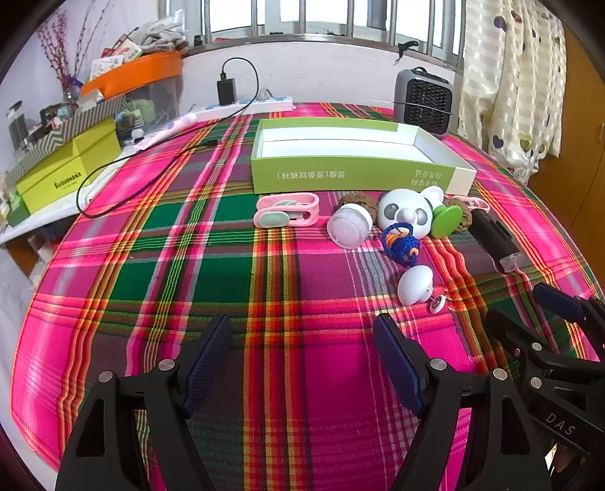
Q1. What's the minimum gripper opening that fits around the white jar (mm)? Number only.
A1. 27

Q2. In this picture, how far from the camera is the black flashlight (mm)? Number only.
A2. 147

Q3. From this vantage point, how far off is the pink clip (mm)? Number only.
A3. 170

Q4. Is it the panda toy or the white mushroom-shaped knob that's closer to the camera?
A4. white mushroom-shaped knob

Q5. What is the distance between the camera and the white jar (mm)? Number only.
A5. 145

